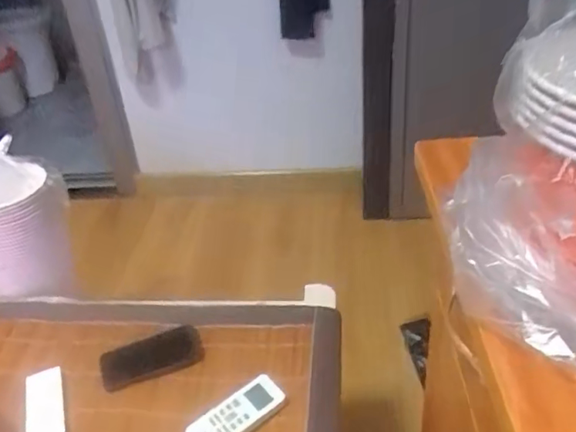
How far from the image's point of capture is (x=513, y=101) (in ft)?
1.124

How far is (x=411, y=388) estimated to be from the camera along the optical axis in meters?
1.251

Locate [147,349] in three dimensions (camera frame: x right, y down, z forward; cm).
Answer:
(-21.7, 20.6, 84.3)

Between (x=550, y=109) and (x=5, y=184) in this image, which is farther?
(x=5, y=184)

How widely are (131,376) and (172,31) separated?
126.4 cm

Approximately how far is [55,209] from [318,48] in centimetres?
69.9

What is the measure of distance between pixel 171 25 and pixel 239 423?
1347mm

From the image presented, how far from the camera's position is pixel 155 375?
0.814 meters

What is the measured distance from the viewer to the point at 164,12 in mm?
1750

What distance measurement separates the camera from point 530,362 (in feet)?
1.135

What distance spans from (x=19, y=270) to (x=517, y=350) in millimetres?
886

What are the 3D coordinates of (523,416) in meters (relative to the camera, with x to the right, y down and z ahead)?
(0.138, 0.118, 0.329)

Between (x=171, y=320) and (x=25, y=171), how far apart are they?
39.4 centimetres

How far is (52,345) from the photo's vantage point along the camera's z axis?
856 millimetres

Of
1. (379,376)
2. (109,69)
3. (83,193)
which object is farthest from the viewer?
(83,193)

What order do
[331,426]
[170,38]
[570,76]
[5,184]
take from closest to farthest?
[570,76]
[331,426]
[5,184]
[170,38]

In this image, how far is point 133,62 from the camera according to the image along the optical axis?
6.187ft

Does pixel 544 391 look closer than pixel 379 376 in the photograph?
Yes

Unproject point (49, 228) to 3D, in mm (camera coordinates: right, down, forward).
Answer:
(-432, 23, 981)

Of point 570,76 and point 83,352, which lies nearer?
point 570,76

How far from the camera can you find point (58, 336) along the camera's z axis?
2.846 feet

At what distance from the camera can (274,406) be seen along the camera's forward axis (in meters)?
0.710
